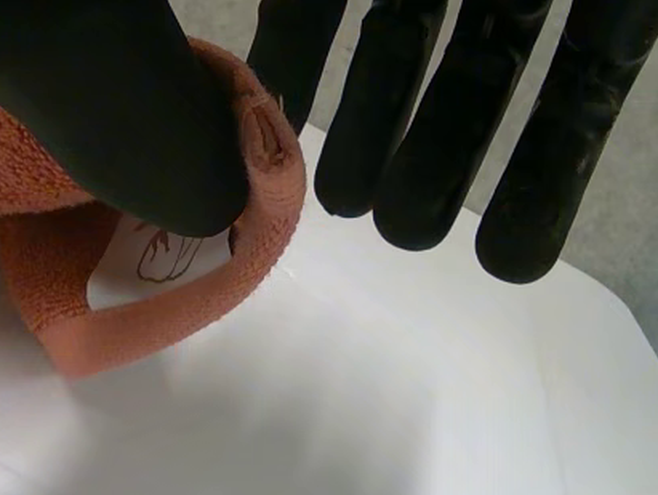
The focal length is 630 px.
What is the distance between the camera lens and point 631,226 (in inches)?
24.98

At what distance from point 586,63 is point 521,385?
24.6cm

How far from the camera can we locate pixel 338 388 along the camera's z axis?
0.800ft

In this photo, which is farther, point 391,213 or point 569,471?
point 569,471

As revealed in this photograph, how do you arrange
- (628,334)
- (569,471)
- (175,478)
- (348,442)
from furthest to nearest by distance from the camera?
(628,334) > (569,471) > (348,442) > (175,478)

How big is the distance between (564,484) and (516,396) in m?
0.057

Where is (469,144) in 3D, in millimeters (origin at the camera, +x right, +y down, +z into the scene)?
(27, -20, 124)

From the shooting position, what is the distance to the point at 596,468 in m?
0.290

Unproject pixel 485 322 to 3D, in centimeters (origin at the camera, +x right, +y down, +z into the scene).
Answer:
(9.6, 4.6, 38.5)

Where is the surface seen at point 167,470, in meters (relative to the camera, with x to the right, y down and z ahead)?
(-0.043, 0.060, 0.167)

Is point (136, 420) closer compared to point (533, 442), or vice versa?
point (136, 420)

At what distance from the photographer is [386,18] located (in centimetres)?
13.8

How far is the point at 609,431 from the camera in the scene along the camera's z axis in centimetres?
33.5

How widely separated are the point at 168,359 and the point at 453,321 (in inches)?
7.84

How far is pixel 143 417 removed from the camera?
17.9cm

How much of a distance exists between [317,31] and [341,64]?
0.511 m

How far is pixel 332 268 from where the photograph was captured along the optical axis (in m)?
0.343

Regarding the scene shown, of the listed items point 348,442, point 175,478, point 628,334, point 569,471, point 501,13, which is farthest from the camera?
point 628,334

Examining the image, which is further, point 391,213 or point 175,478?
point 175,478

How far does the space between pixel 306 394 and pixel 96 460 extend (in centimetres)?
8.7

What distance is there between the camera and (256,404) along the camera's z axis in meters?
0.210

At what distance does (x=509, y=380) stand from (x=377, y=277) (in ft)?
0.300

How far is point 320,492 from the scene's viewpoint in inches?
7.44
